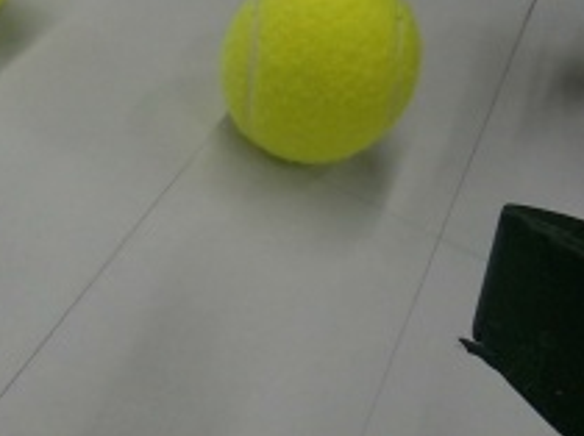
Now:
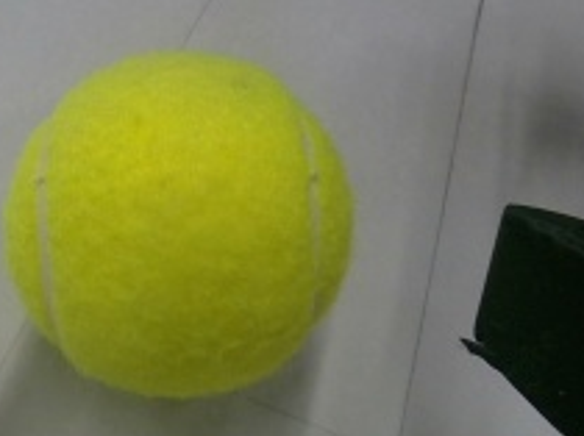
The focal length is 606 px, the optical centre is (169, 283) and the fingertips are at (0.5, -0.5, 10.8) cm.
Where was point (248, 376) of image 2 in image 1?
[349, 147]
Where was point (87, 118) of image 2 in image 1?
out of view
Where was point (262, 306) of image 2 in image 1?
[364, 94]
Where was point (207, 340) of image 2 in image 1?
[327, 119]
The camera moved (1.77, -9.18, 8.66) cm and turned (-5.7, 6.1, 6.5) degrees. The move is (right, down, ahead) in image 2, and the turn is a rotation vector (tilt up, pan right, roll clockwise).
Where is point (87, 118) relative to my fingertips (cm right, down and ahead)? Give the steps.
In image 1: out of view, so can't triangulate
Estimated depth ≈ 9.7 cm
Right of the camera = (x - centre x) · depth / focal length = (87 - 169) · 9.7 / 606 = -1.3 cm
Down from the camera = (y - centre y) · depth / focal length = (118 - 283) · 9.7 / 606 = -2.6 cm
Offset = (right, down, depth) - fingertips = (-1.3, -2.6, 9.7) - (0.5, -0.5, 10.8) = (-1.8, -2.1, -1.1) cm
Between the fingers? no
